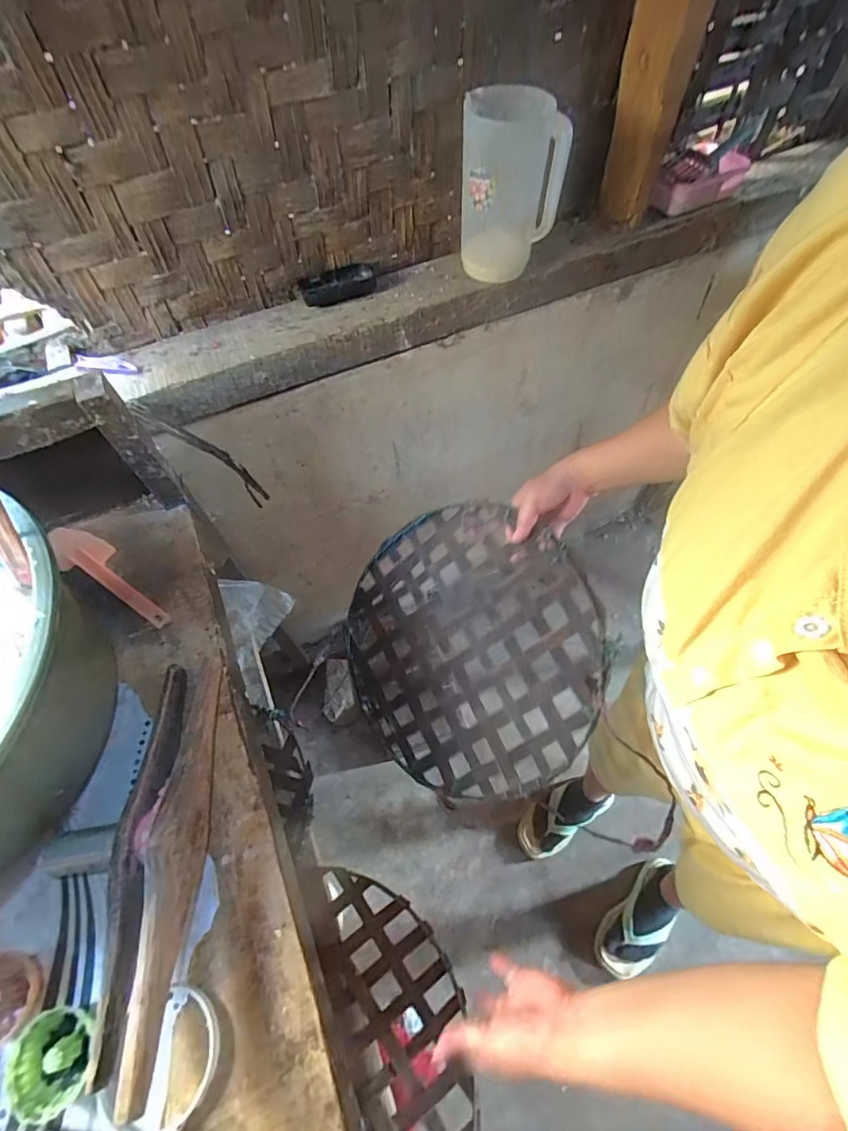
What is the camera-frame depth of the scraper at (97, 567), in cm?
59.1
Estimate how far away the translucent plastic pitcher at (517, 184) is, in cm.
63.3
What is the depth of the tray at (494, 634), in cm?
61.5
